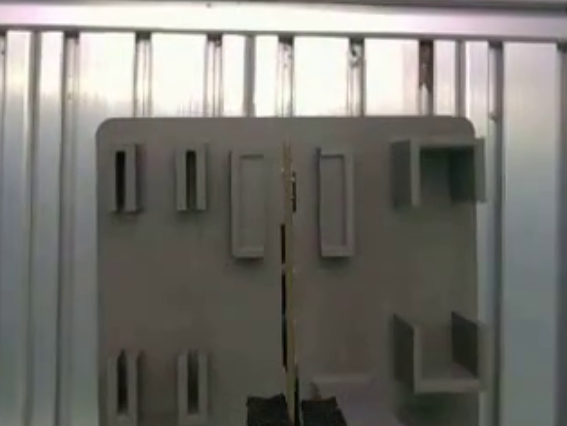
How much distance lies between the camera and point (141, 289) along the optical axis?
0.386m

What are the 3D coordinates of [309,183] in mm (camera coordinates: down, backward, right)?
(-16, -389, 14)

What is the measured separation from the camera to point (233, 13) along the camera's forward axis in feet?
1.286

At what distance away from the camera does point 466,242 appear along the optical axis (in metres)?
0.401

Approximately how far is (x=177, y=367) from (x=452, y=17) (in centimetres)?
24.7

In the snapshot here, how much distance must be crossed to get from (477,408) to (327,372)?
8.6cm

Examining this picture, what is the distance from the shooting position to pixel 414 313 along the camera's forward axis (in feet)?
1.309

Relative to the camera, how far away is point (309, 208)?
0.390 meters

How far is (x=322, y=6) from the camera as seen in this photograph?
0.399m

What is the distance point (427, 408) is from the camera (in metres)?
0.402

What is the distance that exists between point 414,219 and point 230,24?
0.487 feet

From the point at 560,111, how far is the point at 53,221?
0.293m

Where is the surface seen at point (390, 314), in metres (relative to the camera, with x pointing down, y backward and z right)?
(0.055, -0.398, 0.058)

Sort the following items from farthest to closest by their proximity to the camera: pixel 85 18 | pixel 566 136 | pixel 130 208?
pixel 566 136
pixel 85 18
pixel 130 208

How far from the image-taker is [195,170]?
37.4 cm

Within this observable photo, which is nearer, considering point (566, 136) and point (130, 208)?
point (130, 208)

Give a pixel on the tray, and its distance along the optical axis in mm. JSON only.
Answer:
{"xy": [195, 307], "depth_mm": 389}
